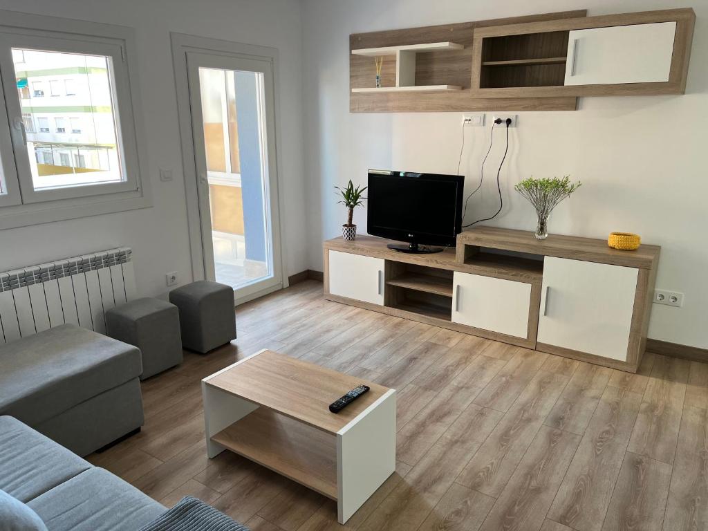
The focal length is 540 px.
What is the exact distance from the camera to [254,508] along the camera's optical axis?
2.26 m

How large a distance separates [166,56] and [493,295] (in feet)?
9.30

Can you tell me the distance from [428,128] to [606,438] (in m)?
2.62

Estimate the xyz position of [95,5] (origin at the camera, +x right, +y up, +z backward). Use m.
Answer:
(-1.59, 1.59, -3.31)

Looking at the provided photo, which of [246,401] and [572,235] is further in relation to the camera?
[572,235]

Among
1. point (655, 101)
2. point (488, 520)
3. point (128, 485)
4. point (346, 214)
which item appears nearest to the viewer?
point (128, 485)

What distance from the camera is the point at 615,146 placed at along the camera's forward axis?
11.7ft

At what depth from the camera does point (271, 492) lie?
7.74 feet

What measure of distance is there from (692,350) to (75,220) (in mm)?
4058

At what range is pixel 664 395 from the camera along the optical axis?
123 inches

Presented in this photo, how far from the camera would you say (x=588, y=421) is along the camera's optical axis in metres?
2.88

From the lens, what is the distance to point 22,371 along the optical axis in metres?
2.49

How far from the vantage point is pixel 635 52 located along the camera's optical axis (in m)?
3.12

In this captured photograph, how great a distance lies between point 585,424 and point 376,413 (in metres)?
1.29

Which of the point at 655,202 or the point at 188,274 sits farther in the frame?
the point at 188,274

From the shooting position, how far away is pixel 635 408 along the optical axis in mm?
2998

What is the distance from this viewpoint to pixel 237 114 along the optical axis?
4.40 metres

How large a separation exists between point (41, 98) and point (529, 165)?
126 inches

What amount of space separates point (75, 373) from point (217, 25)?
9.25 ft

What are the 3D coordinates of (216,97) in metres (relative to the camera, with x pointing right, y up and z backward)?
(-1.07, 1.31, -4.21)

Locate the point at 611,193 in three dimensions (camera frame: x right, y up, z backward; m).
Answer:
(1.74, 0.48, -3.65)

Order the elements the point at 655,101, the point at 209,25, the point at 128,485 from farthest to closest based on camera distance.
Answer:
the point at 209,25 > the point at 655,101 > the point at 128,485

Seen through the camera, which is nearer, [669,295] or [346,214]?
[669,295]
